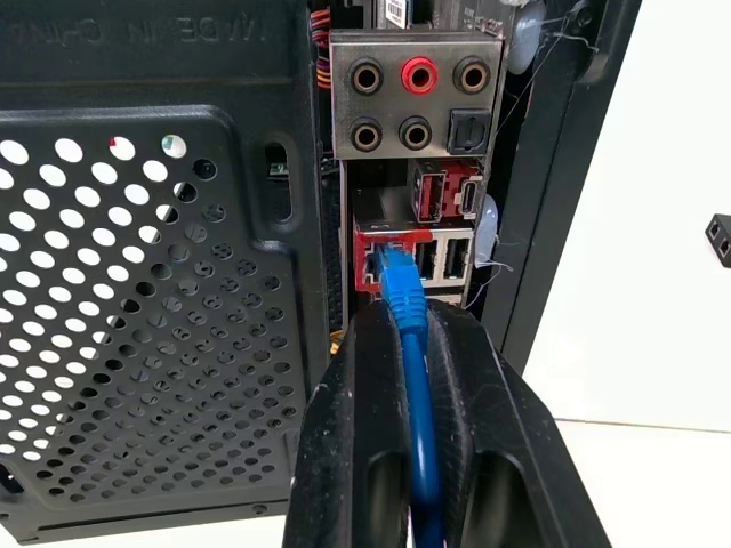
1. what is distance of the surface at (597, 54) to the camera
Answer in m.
0.11
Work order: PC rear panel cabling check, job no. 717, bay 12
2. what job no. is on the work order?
Job no. 717
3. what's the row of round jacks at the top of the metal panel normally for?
They're for plugging in audio gear such as speakers, headphones or a microphone.
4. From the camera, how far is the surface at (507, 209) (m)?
0.13
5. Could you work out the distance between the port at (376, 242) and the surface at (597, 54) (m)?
0.07
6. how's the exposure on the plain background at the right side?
Very bright, nearly blown out
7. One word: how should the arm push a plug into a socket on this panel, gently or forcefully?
Gently
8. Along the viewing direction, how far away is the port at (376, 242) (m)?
0.13
